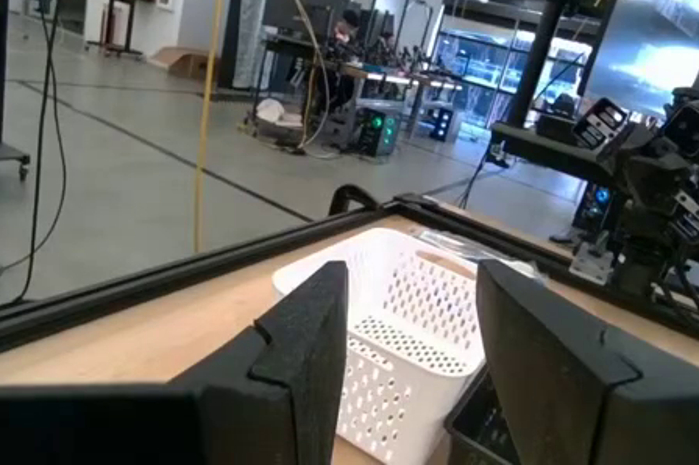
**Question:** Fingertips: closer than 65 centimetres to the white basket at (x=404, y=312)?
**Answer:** yep

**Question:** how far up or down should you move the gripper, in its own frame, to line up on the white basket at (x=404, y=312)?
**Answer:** 22.0 centimetres down

